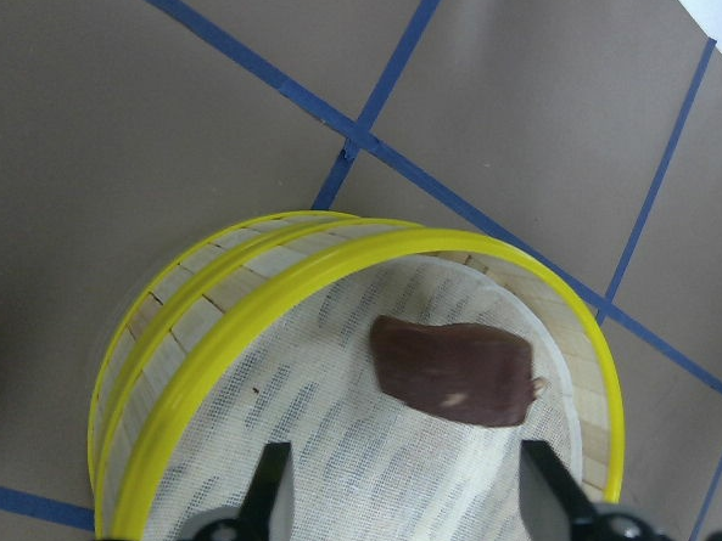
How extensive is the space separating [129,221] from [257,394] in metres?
0.11

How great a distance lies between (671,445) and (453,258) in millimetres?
372

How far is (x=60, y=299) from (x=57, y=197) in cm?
4.7

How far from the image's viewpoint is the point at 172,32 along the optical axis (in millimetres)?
267

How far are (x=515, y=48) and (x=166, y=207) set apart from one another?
242 mm

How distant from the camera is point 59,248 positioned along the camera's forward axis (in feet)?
0.84

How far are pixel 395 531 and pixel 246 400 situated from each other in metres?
0.10

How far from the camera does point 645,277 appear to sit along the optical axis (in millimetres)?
448

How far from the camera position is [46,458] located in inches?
10.38

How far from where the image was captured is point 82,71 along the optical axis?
0.25 metres

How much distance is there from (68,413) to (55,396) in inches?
0.41

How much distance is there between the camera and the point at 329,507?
24.1 centimetres

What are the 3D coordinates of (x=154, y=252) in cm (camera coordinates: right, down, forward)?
(-10.1, -0.9, 27.5)

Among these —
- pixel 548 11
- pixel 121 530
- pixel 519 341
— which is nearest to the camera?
pixel 121 530

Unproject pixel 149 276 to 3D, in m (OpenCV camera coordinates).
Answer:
(-0.103, 0.003, 0.275)

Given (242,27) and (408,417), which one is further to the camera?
(242,27)

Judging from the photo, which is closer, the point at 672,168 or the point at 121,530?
the point at 121,530

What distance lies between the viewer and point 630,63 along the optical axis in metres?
0.41

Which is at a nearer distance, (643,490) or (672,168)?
(672,168)

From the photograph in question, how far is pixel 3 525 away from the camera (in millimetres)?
258

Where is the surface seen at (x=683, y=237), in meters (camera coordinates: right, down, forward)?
(0.268, -0.027, 0.465)

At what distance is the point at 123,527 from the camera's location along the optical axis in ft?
0.56

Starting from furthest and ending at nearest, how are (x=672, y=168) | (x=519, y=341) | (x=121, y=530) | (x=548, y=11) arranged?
(x=672, y=168), (x=548, y=11), (x=519, y=341), (x=121, y=530)
